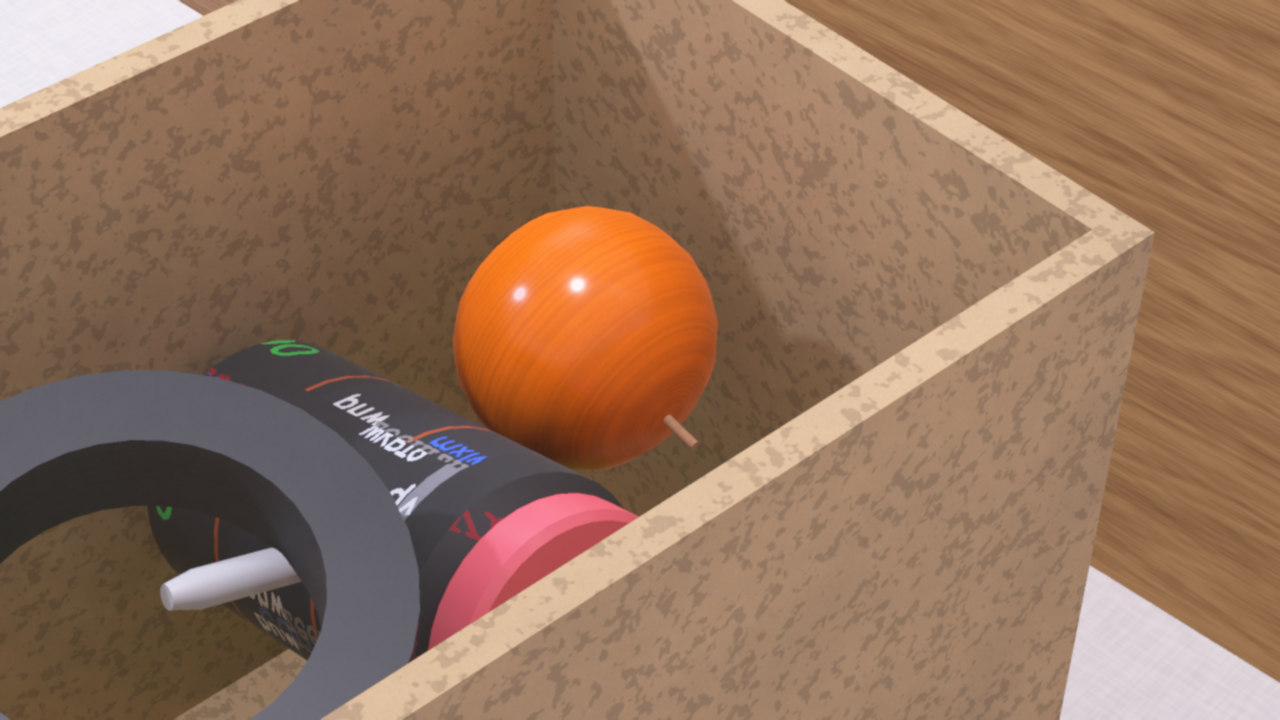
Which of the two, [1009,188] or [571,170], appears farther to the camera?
[571,170]

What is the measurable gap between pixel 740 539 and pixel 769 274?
16.7cm

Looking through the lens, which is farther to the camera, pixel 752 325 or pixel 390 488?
pixel 752 325

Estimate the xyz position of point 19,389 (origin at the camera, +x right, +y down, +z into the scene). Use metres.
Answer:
(-0.150, 0.007, 0.604)

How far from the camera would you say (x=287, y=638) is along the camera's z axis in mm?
597

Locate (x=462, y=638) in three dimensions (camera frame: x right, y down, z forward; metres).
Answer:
(-0.032, 0.050, 0.452)

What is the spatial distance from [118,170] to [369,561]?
0.130m

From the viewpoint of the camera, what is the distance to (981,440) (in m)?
0.535

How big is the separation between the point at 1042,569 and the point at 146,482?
209 mm

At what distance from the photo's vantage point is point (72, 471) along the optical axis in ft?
1.743

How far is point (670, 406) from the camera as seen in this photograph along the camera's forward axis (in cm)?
60.2

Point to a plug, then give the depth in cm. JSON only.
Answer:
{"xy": [228, 580], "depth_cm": 53.5}

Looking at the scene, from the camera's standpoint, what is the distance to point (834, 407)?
49.7cm

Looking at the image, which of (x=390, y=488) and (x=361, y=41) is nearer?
(x=390, y=488)

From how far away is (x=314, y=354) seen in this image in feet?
2.084

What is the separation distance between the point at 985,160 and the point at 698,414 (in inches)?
6.61

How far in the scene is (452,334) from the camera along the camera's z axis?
708 mm

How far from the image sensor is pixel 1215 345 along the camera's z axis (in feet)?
3.584
